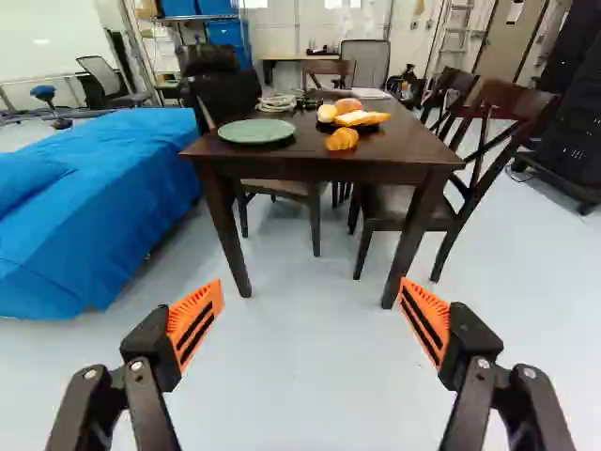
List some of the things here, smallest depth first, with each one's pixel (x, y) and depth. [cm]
- bread roll: [343, 138]; 65.5 cm
- green plate: [254, 132]; 76.0 cm
- bread roll: [327, 113]; 82.9 cm
- bed with blue sheet: [83, 207]; 83.3 cm
- bread roll: [344, 106]; 88.4 cm
- dark wooden chair: [383, 208]; 97.1 cm
- coiled white cable: [277, 103]; 101.0 cm
- dark wooden chair: [218, 98]; 103.7 cm
- dark wooden chair: [343, 69]; 159.0 cm
- black office chair: [371, 57]; 212.0 cm
- black office chair: [96, 66]; 267.6 cm
- blue storage bin: [228, 31]; 292.6 cm
- blue storage bin: [245, 61]; 331.6 cm
- metal ladder: [453, 38]; 396.5 cm

